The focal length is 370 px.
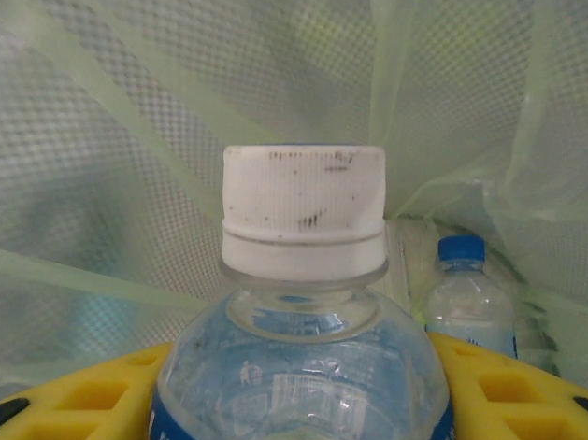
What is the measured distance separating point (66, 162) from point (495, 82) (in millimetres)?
145

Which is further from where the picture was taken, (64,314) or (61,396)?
(64,314)

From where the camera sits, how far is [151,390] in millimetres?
67

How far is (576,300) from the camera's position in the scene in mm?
204

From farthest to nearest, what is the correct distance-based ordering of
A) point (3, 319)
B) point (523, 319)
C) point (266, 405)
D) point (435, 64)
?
point (523, 319) → point (435, 64) → point (3, 319) → point (266, 405)

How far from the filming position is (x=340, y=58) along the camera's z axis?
0.13 meters

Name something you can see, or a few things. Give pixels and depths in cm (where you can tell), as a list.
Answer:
- clear plastic bottle (303, 276)
- blue-capped bottle (470, 294): 25.2 cm

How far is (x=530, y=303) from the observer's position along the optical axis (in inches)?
10.16

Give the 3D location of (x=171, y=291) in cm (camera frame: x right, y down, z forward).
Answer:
(-5.8, 3.4, 17.2)

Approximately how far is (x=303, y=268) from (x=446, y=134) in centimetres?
12.7

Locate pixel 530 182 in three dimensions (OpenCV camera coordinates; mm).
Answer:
(102, -16, 156)

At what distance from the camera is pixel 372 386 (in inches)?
2.44

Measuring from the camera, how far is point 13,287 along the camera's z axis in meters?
0.11

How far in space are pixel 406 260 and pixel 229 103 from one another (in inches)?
8.70

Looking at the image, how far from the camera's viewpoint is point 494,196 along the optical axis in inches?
7.41

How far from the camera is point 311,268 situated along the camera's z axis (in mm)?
68

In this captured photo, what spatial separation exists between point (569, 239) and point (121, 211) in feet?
0.65

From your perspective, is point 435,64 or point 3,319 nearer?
point 3,319
